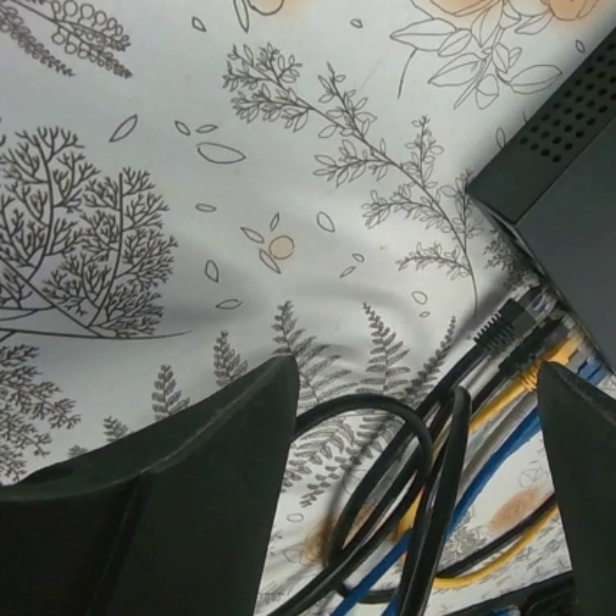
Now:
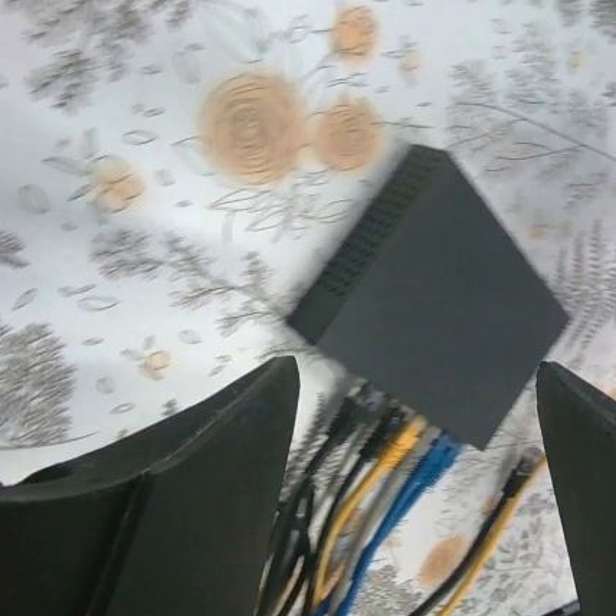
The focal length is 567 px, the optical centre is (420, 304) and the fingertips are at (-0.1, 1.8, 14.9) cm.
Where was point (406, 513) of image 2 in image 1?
[514, 451]
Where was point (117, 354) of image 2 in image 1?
[233, 230]
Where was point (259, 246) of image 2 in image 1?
[435, 110]
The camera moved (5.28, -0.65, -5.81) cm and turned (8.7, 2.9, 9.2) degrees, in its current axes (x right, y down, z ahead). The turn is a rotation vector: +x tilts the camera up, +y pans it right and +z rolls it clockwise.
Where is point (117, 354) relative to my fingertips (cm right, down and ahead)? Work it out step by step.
Same point in image 1: (233, 230)
Lens distortion: small
Without the rotation = (233, 230) rotated by (-8.7, -2.9, -9.2) degrees = (199, 349)
Disparity in x = 199 − 117 = 82 px
Pixels from centre = 199 − 420 = -221 px
Depth = (focal length × move right − pixels from centre × move ahead) ÷ disparity = (567 × 5.28 − (-221) × (-5.81)) ÷ 82 = (2993.76 − 1284.01) ÷ 82 = 1709.75 ÷ 82 = 20.9 cm
Right of the camera = (x − centre x) × depth ÷ focal length = (117 − 420) × 20.9 ÷ 567 = -11.2 cm
Down from the camera = (y − centre y) × depth ÷ focal length = (354 − 304) × 20.9 ÷ 567 = 1.8 cm
From the fingertips = (right, down, depth) − fingertips = (-11.2, 1.8, 20.9) − (-0.1, 1.8, 14.9) = (-11.1, 0.0, 6.0) cm
Between the fingers? no
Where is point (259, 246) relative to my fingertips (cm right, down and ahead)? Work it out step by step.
Same point in image 1: (435, 110)
Lens distortion: small
Without the rotation = (435, 110) rotated by (-8.7, -2.9, -9.2) degrees = (383, 204)
Disparity in x = 383 − 259 = 124 px
Pixels from centre = 383 − 420 = -37 px
Depth = (focal length × move right − pixels from centre × move ahead) ÷ disparity = (567 × 5.28 − (-37) × (-5.81)) ÷ 124 = (2993.76 − 214.97) ÷ 124 = 2778.79 ÷ 124 = 22.4 cm
Right of the camera = (x − centre x) × depth ÷ focal length = (259 − 420) × 22.4 ÷ 567 = -6.4 cm
Down from the camera = (y − centre y) × depth ÷ focal length = (246 − 304) × 22.4 ÷ 567 = -2.3 cm
From the fingertips = (right, down, depth) − fingertips = (-6.4, -2.3, 22.4) − (-0.1, 1.8, 14.9) = (-6.3, -4.1, 7.5) cm
Between the fingers? no
